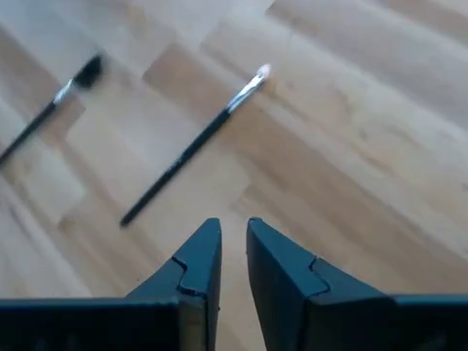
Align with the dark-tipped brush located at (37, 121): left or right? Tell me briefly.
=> Left, I think.
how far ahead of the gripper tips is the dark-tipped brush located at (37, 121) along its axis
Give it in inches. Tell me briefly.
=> Approximately 6.2 inches.
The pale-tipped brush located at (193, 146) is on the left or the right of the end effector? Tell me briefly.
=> It's left for the pale-tipped brush located at (193, 146).
